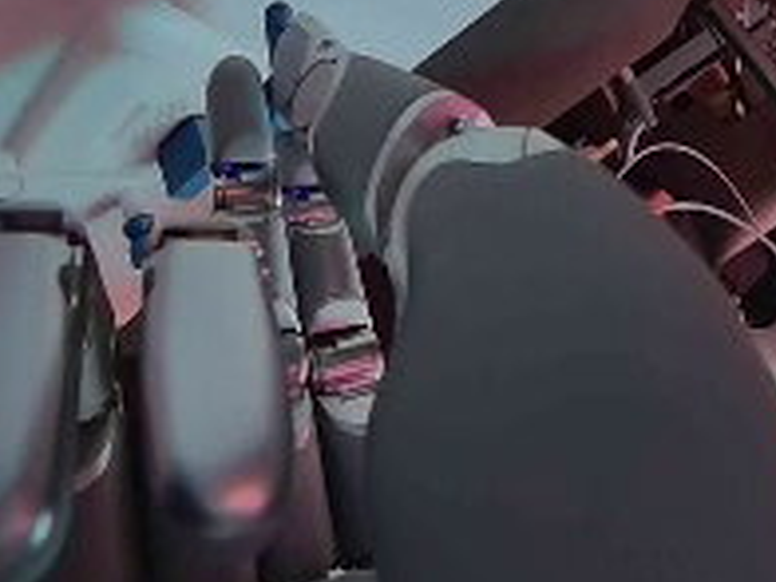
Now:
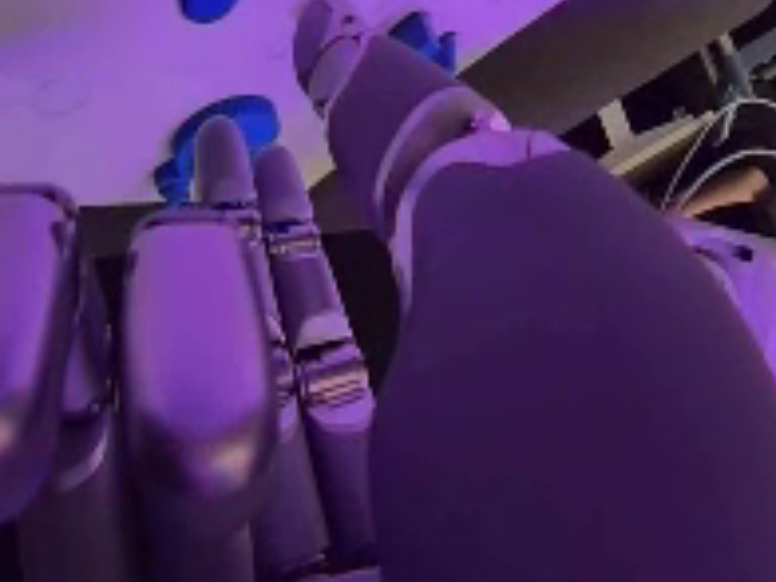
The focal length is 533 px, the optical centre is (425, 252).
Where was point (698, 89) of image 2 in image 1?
[600, 118]
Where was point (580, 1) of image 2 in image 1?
[445, 62]
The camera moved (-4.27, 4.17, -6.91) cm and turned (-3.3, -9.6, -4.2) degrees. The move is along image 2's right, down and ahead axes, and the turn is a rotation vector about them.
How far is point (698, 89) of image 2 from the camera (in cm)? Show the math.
In image 1: (600, 118)
Lens distortion: too large to triangulate
Depth ≈ 160.9 cm
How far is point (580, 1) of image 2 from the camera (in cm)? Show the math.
In image 1: (445, 62)
Lens distortion: too large to triangulate
Depth ≈ 35.4 cm
